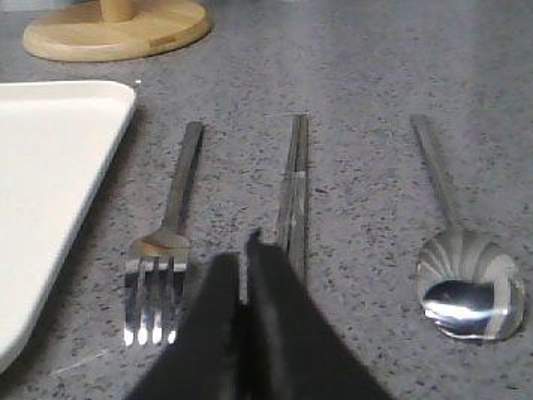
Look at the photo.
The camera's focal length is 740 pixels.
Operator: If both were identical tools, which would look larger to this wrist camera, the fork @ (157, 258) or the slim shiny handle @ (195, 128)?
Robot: the fork
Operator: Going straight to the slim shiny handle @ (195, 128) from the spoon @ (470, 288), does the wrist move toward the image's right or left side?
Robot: left
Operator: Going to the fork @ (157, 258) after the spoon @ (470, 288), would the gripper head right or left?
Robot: left
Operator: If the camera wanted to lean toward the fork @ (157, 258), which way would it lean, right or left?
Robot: left
